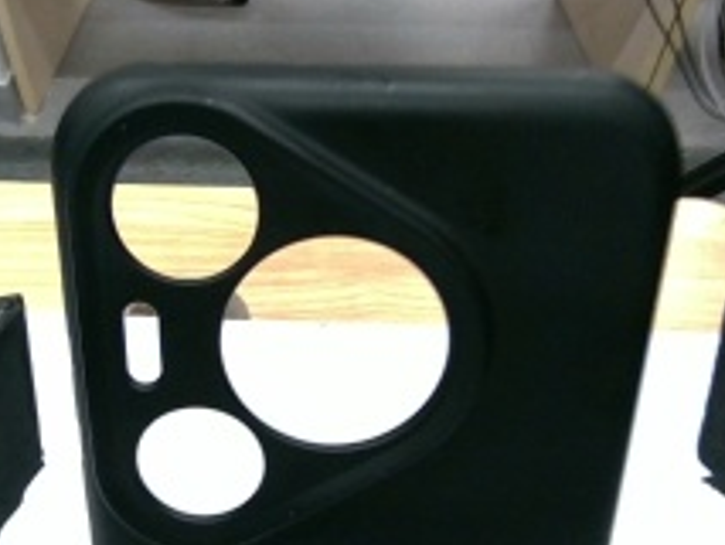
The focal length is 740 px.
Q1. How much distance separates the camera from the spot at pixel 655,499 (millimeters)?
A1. About 224 millimeters

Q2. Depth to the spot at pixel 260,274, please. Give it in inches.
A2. About 11.9 inches

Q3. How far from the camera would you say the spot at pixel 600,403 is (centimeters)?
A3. About 8.3 centimeters

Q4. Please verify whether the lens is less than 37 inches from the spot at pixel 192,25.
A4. No

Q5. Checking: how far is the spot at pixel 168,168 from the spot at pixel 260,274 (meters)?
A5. About 1.082 meters

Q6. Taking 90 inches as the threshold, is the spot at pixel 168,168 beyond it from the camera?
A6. No

